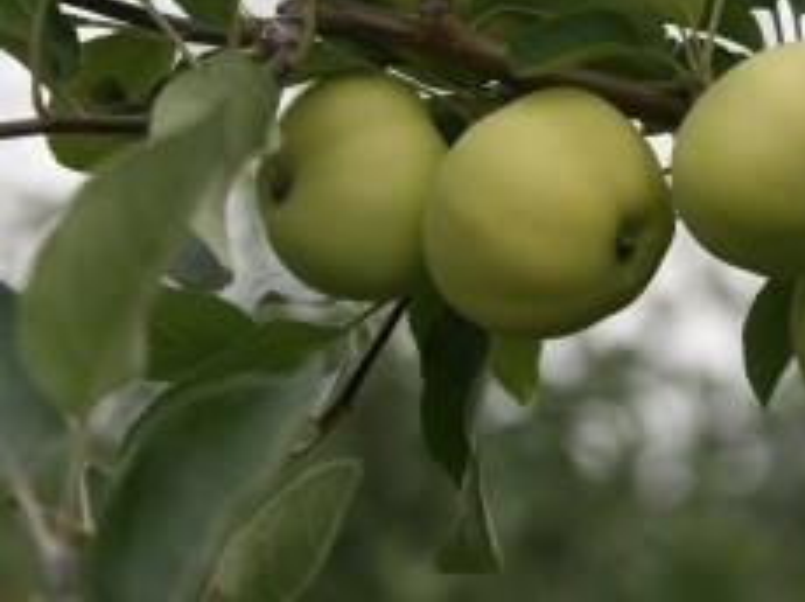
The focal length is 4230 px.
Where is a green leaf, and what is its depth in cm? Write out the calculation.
Position in the image: (134, 236)
Endpoints: (40, 383), (246, 61)
Size in pixels = √((246 - 40)² + (383 - 61)²) = 382 px
Real size ≈ 8.0 cm
Distance = focal length × real size / size in pixels = 4230 × 8.0 / 382 = 88.6 cm
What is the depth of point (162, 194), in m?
0.875
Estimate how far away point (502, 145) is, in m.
1.143
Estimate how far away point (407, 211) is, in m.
1.166
